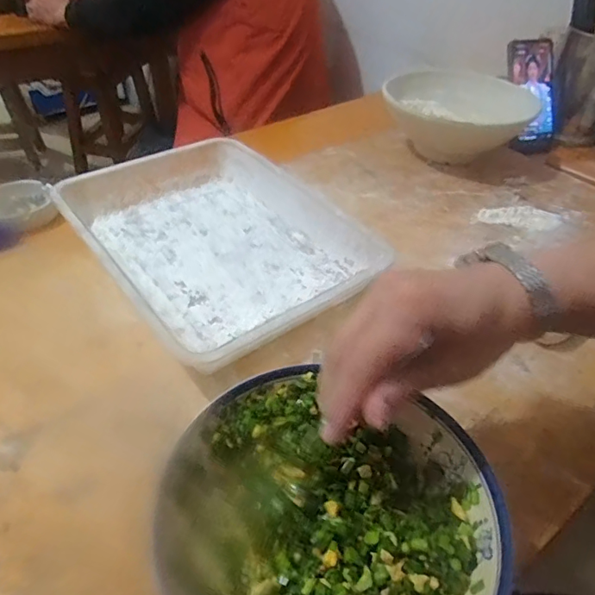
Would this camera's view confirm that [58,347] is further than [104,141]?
No

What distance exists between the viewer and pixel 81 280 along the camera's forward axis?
0.497 metres

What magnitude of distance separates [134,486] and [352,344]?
20.0 centimetres

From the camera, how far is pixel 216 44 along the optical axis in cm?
114.4

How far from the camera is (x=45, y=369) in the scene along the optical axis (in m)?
0.423

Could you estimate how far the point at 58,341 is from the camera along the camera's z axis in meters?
0.446

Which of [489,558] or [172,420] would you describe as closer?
[489,558]

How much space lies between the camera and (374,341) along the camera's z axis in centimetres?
24.0

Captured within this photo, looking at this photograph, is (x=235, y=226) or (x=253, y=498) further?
(x=235, y=226)

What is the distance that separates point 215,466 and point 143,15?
4.205ft

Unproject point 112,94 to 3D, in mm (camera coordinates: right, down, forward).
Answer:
(-870, -955, 2310)

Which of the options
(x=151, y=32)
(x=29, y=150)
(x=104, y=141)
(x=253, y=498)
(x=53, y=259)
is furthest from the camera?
(x=29, y=150)

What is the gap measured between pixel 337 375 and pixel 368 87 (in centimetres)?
134.2

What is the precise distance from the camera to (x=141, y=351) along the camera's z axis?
1.422 ft

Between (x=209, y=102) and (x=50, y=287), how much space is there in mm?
814

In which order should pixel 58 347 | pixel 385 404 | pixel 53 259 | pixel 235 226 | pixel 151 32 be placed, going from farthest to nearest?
pixel 151 32, pixel 235 226, pixel 53 259, pixel 58 347, pixel 385 404

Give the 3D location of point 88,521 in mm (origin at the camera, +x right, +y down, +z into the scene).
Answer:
(-139, 149, 327)

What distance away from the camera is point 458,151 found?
70.3 cm

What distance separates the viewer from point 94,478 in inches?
13.75

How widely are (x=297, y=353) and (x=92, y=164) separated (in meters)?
2.197

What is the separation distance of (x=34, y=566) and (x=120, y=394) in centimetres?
13.2

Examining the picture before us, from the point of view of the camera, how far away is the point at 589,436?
15.25 inches

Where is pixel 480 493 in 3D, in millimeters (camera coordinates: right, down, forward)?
(105, 113, 282)
